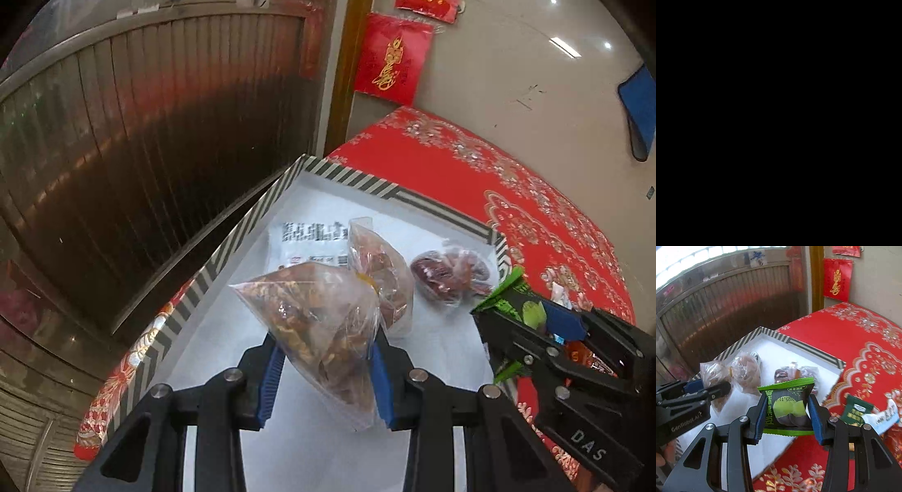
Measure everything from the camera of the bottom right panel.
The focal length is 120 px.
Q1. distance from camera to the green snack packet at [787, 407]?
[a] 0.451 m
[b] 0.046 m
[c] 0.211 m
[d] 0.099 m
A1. d

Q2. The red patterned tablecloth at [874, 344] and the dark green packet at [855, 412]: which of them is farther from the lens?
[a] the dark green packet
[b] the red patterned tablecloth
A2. b

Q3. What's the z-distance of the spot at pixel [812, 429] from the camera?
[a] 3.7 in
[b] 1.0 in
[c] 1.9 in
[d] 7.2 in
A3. a

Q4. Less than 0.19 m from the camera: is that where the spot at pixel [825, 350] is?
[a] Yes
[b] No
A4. b

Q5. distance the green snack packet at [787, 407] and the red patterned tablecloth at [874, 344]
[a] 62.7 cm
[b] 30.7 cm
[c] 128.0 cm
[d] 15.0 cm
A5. b

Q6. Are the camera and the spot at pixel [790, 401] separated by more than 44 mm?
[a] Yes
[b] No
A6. a

